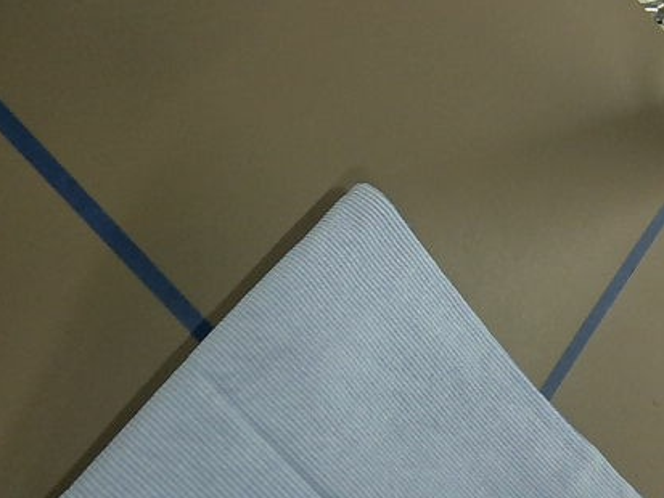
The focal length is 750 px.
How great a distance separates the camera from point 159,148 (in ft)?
1.21

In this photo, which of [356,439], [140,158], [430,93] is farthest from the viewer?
[430,93]

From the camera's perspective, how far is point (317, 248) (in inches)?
15.58

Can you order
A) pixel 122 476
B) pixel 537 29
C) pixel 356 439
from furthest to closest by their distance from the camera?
pixel 537 29 > pixel 356 439 > pixel 122 476

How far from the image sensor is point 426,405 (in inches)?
16.30

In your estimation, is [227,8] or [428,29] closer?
[227,8]

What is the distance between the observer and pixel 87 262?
0.35m

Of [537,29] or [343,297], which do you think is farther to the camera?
[537,29]

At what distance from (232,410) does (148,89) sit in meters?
0.16

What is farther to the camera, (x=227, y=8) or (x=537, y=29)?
(x=537, y=29)

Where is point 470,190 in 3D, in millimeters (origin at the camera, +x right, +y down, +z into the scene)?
(83, -35, 452)

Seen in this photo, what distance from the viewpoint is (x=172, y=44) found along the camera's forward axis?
0.38 m

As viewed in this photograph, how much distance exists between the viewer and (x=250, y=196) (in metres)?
0.39

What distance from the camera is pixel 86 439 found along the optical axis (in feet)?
1.10

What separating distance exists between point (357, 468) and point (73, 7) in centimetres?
27.0

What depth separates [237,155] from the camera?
1.271 feet

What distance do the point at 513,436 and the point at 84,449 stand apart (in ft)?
0.79

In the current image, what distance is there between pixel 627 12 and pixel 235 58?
0.31m

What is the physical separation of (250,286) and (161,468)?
0.316 feet

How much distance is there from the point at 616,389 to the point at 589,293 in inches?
2.52

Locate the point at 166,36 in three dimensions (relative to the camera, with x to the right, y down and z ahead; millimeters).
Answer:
(-84, -108, 380)

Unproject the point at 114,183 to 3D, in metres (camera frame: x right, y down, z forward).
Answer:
(-0.104, -0.031, 0.357)

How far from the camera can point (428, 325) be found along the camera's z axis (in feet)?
1.38
